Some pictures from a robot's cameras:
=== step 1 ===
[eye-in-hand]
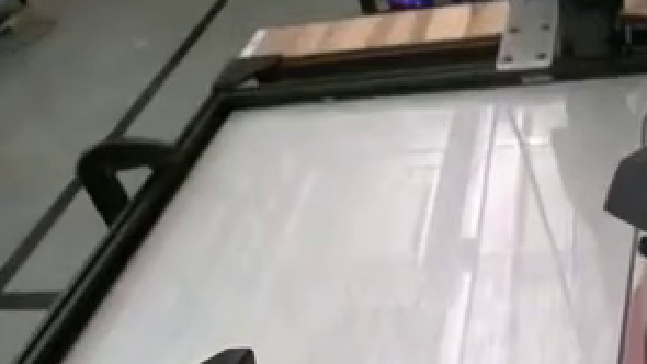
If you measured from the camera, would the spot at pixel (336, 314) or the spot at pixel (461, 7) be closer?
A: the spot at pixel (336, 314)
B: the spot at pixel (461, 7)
A: the spot at pixel (336, 314)
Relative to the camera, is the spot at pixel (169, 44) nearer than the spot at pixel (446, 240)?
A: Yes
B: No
B: No
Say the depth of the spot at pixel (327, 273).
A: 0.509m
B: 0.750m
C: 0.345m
A: 0.509m
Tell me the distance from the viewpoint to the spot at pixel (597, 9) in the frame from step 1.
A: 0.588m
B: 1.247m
A: 0.588m
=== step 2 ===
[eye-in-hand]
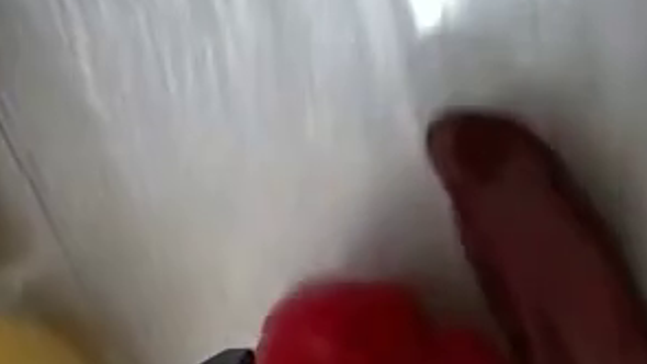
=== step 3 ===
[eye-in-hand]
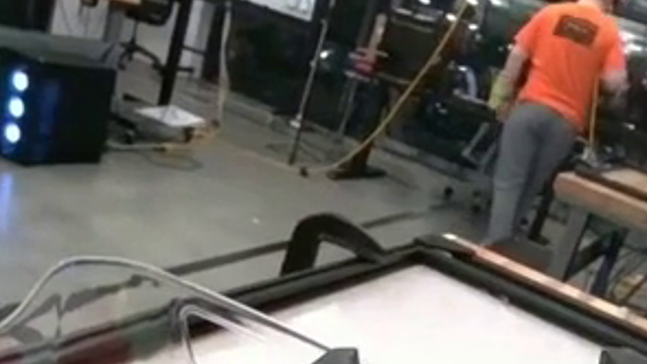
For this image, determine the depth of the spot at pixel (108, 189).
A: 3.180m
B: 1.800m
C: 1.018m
A: 3.180m
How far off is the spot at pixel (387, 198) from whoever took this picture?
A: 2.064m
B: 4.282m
B: 4.282m
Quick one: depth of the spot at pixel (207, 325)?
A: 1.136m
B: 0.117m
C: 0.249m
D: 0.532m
D: 0.532m
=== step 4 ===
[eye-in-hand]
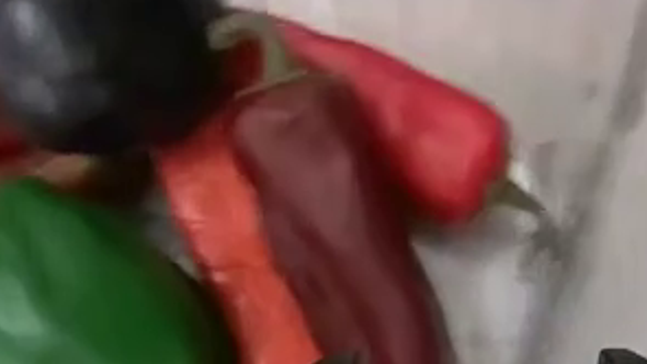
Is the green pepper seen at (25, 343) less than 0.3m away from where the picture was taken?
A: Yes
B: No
A: Yes
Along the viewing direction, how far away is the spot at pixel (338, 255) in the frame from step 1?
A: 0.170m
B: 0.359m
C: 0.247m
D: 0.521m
D: 0.521m
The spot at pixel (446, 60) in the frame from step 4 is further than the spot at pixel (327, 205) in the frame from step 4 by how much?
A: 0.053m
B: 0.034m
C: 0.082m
C: 0.082m
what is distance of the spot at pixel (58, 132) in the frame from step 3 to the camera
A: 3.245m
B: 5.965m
A: 3.245m
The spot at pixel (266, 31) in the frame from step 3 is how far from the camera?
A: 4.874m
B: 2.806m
A: 4.874m
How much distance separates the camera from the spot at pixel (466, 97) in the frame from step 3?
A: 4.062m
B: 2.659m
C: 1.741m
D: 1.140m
A: 4.062m
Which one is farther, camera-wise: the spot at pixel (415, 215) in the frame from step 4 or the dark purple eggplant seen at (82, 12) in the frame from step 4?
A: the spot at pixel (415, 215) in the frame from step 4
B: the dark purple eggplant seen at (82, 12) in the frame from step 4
A: the spot at pixel (415, 215) in the frame from step 4
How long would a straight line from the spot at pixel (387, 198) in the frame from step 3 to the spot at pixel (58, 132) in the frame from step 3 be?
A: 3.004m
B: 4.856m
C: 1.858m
C: 1.858m
